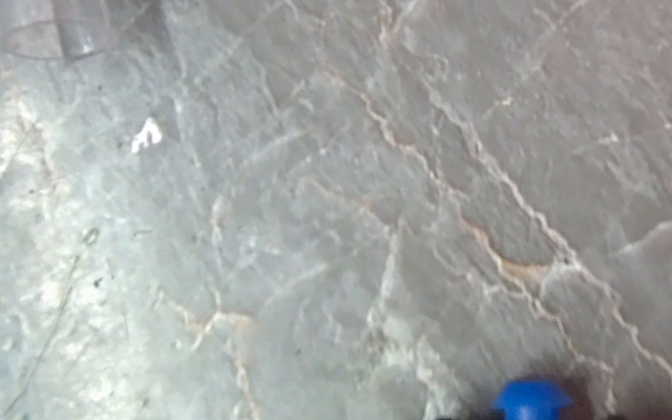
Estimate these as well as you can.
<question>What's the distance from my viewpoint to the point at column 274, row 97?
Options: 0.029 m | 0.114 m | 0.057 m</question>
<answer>0.114 m</answer>
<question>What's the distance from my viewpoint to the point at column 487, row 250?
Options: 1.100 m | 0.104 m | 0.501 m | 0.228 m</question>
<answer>0.104 m</answer>
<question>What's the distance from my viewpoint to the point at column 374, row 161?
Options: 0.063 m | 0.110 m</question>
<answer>0.110 m</answer>
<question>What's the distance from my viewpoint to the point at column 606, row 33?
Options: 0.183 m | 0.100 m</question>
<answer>0.100 m</answer>
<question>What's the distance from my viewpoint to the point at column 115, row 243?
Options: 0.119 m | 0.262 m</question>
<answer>0.119 m</answer>
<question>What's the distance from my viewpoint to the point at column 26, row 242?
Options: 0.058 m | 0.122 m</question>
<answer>0.122 m</answer>
